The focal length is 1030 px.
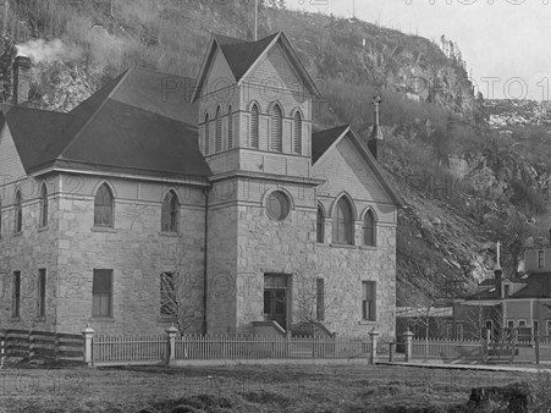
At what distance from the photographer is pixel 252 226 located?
41503 millimetres

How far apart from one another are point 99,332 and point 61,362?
5.21m

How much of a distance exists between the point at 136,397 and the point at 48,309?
68.4 feet

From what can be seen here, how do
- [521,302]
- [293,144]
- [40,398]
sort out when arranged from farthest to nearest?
[521,302] > [293,144] > [40,398]

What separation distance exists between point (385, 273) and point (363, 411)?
32.0 metres

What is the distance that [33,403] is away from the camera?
17370 millimetres

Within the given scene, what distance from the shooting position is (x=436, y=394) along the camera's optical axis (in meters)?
20.5

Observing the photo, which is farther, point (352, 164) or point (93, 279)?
point (352, 164)

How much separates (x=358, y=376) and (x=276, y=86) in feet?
59.2

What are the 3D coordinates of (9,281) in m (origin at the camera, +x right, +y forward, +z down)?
(-11.21, 43.58, 3.16)

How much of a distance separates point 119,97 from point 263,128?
21.3 feet

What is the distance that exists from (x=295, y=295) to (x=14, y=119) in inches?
566

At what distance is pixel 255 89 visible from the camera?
138 ft

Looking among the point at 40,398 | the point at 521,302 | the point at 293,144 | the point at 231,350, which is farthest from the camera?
the point at 521,302

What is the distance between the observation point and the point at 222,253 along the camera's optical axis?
41755 mm

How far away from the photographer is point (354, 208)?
1858 inches

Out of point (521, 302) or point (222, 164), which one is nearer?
point (222, 164)

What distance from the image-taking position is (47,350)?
117ft

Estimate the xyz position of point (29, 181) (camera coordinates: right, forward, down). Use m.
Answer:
(-9.94, 41.90, -1.01)

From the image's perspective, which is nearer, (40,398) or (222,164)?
(40,398)

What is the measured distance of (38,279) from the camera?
4054cm

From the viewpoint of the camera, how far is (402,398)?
61.3ft

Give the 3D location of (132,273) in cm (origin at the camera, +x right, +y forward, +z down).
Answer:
(-561, 4062, 261)
